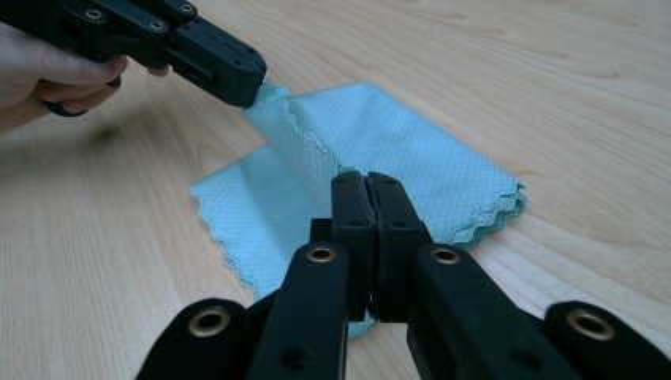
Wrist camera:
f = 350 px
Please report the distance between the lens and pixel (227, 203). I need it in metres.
0.187
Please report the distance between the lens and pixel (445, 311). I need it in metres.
0.058
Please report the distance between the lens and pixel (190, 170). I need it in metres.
0.215
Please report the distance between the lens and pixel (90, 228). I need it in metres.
0.197
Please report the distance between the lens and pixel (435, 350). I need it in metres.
0.065
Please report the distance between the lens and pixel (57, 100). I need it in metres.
0.195
